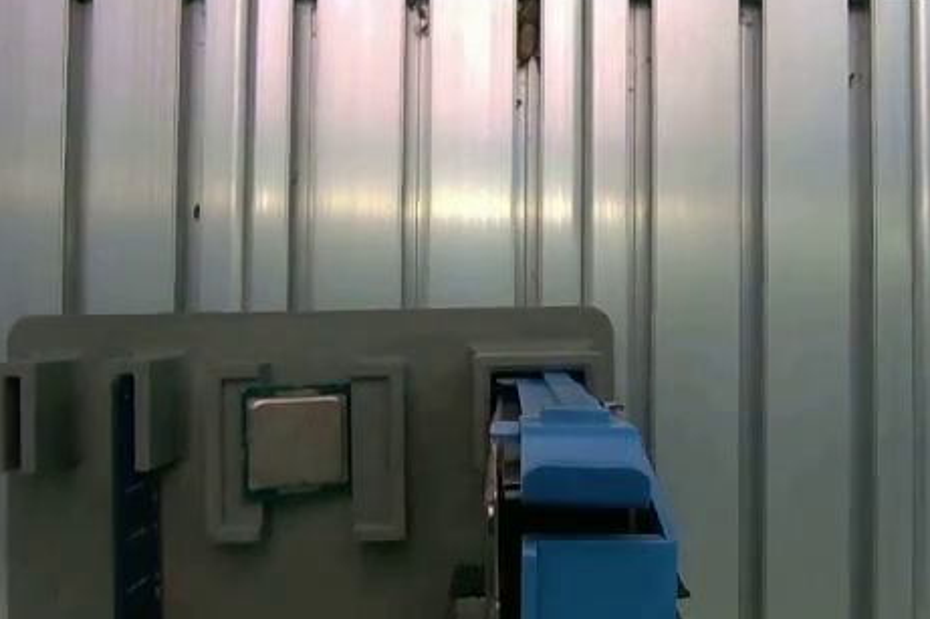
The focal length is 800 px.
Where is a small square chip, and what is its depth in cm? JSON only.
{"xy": [299, 440], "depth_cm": 26.3}
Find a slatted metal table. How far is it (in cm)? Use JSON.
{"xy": [836, 303], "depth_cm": 28.7}
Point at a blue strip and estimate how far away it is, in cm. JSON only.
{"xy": [124, 547], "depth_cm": 25.1}
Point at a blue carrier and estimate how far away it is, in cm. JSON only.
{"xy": [582, 587], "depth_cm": 11.0}
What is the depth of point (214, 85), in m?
0.285
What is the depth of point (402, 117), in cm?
28.6
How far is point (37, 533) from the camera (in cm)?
26.9
